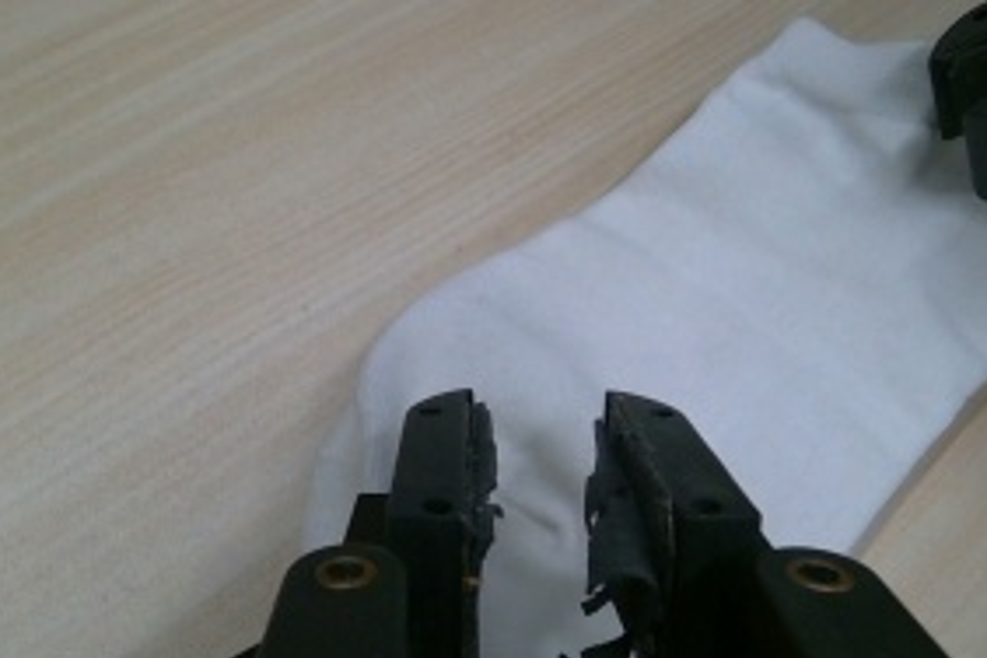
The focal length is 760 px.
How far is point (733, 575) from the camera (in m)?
0.073
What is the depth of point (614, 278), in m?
0.155
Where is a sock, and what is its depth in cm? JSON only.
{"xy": [792, 288], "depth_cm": 16.2}
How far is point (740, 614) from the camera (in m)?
0.072
